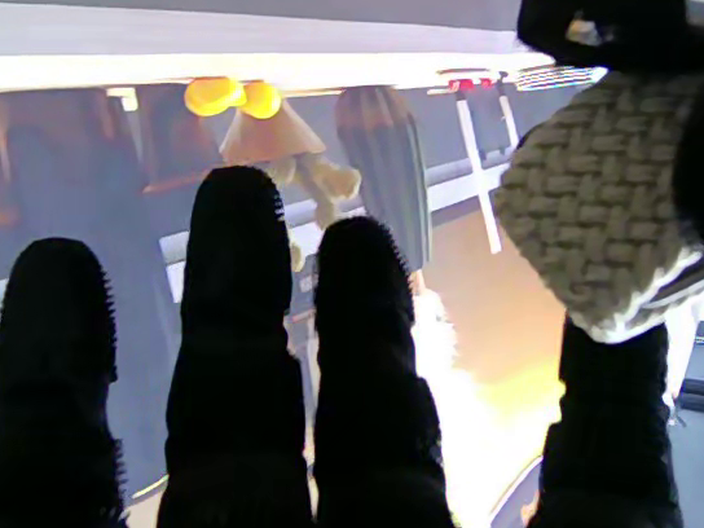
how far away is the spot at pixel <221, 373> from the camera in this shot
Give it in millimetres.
Depth: 105 mm.
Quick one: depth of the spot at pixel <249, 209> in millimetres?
113 mm or so.
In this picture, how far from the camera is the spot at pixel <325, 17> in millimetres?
The spot at pixel <325, 17> sits about 627 mm away.
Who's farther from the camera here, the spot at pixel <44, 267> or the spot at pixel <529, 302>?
My answer is the spot at pixel <529, 302>.
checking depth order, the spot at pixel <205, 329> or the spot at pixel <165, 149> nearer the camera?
The spot at pixel <205, 329> is nearer the lens.
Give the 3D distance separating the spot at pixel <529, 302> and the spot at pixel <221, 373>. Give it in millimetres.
It's about 862 mm.
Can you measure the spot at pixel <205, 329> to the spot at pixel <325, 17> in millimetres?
My estimate is 568 mm.
